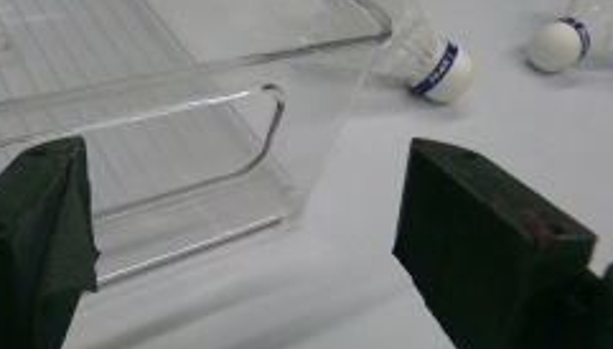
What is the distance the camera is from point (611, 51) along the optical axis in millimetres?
341

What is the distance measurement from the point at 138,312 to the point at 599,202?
8.20 inches

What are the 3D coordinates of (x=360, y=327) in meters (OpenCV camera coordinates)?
(0.017, 0.049, 0.179)

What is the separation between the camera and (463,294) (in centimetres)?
9.4

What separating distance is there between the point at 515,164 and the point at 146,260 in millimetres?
176

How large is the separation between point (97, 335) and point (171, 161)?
74 millimetres

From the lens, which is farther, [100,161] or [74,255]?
[100,161]

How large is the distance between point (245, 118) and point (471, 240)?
0.498 ft

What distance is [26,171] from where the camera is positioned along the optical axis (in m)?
0.090

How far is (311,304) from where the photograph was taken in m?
0.179

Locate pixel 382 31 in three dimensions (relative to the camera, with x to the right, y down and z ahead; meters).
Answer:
(0.019, -0.037, 0.152)

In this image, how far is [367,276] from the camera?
0.641 ft

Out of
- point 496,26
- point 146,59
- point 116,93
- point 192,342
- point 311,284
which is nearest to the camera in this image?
point 116,93

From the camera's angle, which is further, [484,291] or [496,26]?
[496,26]

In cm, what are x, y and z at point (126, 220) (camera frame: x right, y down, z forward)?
(-6.0, 1.5, 17.8)

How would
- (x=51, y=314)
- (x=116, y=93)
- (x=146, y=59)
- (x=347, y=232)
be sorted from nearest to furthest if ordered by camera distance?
(x=51, y=314)
(x=116, y=93)
(x=347, y=232)
(x=146, y=59)

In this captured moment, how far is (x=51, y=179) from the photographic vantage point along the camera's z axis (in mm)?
86

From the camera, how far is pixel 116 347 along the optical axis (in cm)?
14.8

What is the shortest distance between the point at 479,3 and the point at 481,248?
12.79 inches

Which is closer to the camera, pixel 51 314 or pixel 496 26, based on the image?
pixel 51 314

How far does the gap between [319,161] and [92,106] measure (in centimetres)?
9.5

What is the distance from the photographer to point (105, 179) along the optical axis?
18.7cm

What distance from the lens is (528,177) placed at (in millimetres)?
263
